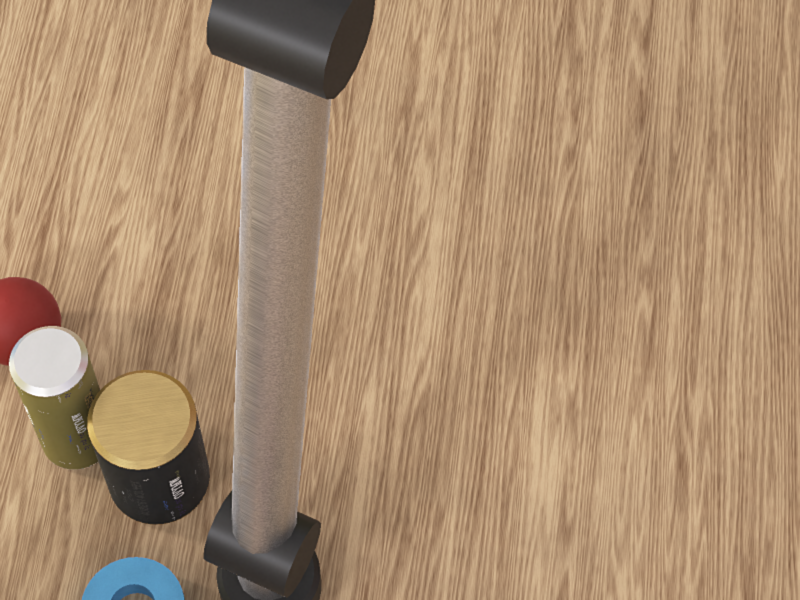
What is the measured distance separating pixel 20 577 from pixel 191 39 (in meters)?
0.481

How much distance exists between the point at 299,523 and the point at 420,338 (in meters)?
0.242

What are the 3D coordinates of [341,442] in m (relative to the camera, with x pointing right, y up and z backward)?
(-0.043, -0.105, -1.318)

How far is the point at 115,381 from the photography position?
121.9 cm

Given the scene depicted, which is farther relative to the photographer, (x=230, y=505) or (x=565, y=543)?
(x=565, y=543)

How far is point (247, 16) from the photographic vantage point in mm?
798

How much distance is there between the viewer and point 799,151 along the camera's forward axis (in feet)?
4.730

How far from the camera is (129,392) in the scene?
121.5 centimetres

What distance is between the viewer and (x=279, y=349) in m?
0.982

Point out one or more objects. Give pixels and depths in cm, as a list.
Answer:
- can (149,446): 119.6 cm

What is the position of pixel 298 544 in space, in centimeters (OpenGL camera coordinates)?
(-6.6, -15.8, -115.2)

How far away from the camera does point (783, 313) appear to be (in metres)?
1.371

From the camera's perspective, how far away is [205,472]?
1275mm

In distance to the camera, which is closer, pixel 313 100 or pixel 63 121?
pixel 313 100

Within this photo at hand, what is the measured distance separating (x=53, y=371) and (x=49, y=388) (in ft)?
0.041

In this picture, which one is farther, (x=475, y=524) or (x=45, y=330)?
(x=475, y=524)

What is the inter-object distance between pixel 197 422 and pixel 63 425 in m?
0.096

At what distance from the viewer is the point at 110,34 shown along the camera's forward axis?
1.493 m
